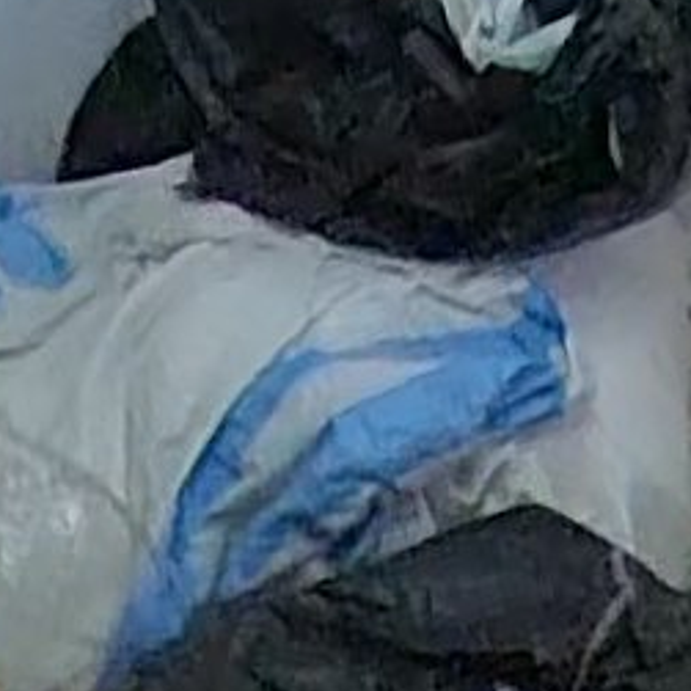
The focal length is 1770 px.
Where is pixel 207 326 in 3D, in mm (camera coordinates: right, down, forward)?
(-94, -13, 1212)

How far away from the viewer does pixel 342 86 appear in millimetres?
1208

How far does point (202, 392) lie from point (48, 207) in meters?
0.298

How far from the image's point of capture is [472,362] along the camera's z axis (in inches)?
43.62

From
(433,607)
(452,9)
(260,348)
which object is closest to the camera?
(433,607)

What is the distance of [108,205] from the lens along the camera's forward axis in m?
1.392

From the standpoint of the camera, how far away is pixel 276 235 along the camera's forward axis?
4.071 feet

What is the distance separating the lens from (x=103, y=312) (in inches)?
49.98

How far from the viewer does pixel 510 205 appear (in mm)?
1227

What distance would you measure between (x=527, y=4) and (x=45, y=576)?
2.026 ft

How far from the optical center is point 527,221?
1225 mm

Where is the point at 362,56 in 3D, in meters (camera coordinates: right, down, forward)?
(0.012, -0.198, 1.211)

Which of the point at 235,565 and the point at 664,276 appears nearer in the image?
the point at 235,565

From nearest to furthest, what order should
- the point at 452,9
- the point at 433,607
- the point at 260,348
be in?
the point at 433,607
the point at 260,348
the point at 452,9

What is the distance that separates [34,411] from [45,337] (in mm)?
105

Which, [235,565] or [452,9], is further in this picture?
[452,9]

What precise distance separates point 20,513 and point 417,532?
0.239 metres

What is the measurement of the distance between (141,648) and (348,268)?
29.6cm

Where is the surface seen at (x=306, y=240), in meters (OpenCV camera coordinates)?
(-0.027, -0.073, 1.233)

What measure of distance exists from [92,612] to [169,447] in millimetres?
126

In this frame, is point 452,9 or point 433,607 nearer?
point 433,607

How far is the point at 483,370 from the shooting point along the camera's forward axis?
110.5 centimetres

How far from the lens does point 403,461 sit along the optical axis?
107.7 centimetres
